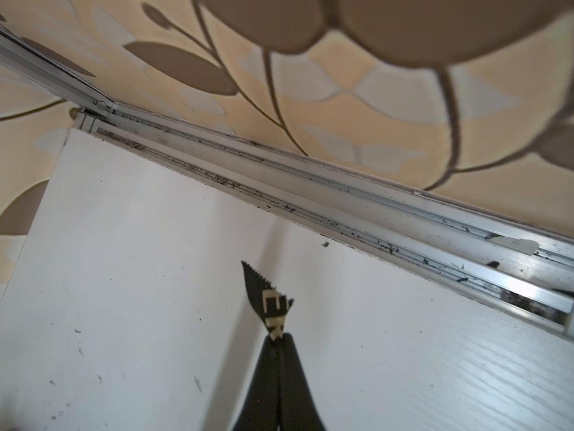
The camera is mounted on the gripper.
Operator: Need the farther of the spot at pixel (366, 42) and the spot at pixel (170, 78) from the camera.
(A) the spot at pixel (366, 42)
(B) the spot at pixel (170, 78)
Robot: (B)
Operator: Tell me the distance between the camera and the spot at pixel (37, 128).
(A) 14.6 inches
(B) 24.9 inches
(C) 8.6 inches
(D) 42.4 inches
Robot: (A)
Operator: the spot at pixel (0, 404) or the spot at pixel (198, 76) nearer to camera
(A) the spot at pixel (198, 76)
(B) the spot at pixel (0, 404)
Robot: (A)
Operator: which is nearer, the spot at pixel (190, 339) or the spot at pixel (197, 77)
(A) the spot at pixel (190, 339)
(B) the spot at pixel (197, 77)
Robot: (B)
